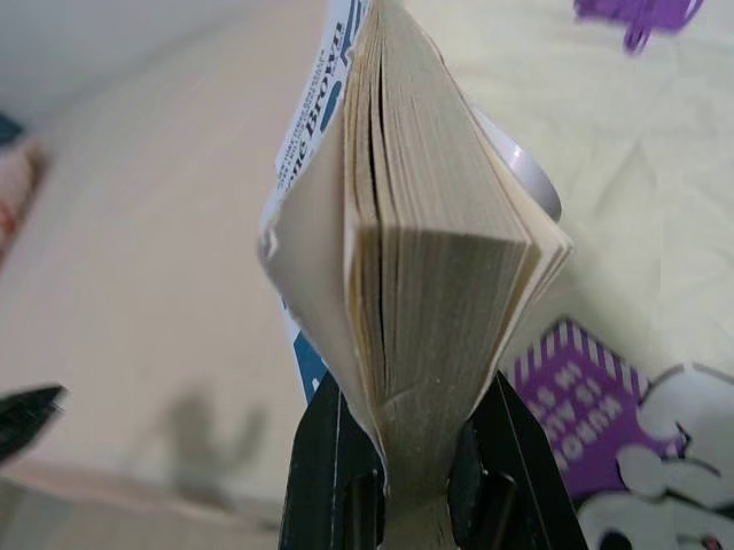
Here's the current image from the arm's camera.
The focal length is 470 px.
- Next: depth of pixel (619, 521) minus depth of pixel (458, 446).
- The distance from the camera to pixel (619, 521) exceeds that to pixel (458, 446) by 166 mm.
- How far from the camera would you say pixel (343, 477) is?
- The range from the camera to pixel (343, 477) is 62 mm.
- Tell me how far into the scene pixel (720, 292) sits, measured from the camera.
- Pixel (720, 292) lies at roughly 267 mm from the camera.
